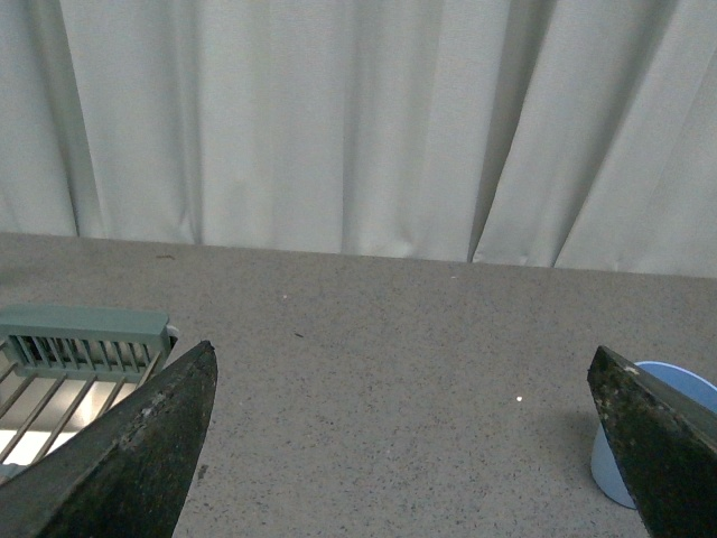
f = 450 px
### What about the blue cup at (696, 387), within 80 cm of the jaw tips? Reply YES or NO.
YES.

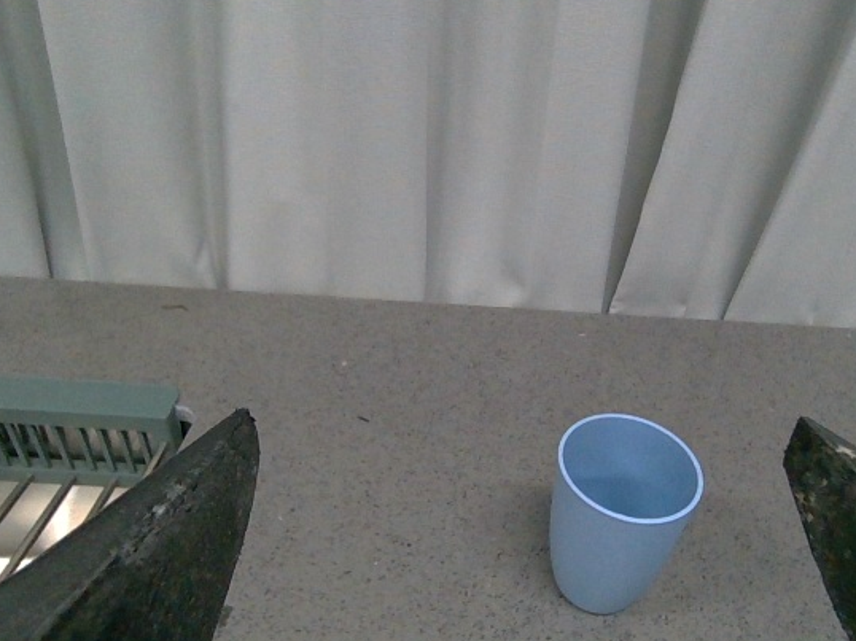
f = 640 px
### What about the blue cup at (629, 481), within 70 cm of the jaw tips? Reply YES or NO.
YES.

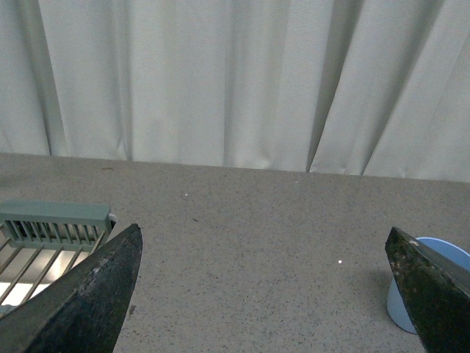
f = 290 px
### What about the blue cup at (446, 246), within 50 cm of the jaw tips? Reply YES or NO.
YES.

